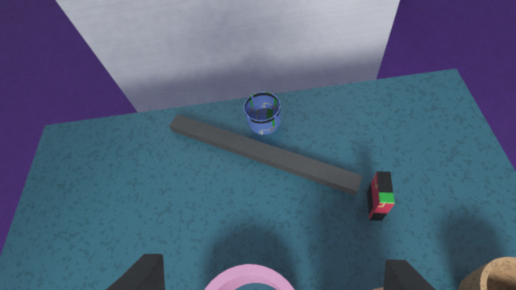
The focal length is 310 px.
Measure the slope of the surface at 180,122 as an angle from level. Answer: Roughly 0 degrees
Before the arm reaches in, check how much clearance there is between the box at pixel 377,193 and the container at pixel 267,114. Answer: Roughly 13.3 cm
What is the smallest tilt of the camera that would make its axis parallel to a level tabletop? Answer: Roughly 58 degrees
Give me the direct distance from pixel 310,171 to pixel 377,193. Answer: Roughly 8.1 cm
